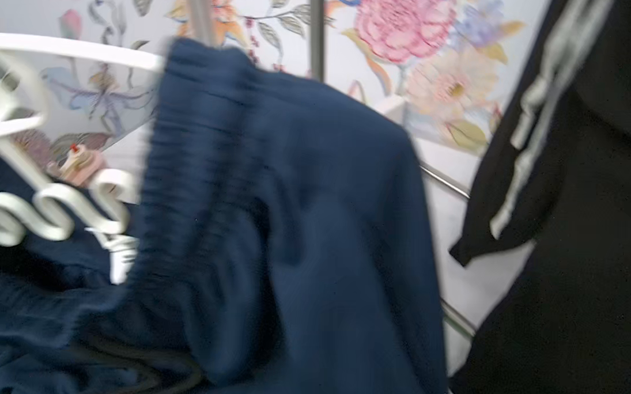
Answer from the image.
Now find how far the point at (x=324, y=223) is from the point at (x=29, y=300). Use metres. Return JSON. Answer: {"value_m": 0.157}
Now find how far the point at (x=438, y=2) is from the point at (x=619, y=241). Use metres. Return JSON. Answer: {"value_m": 0.475}
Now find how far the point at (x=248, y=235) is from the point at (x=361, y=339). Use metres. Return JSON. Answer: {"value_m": 0.059}
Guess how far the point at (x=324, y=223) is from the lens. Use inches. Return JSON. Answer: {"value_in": 5.5}
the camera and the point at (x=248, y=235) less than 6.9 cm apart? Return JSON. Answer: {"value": false}
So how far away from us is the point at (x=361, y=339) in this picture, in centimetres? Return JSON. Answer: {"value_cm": 15.3}
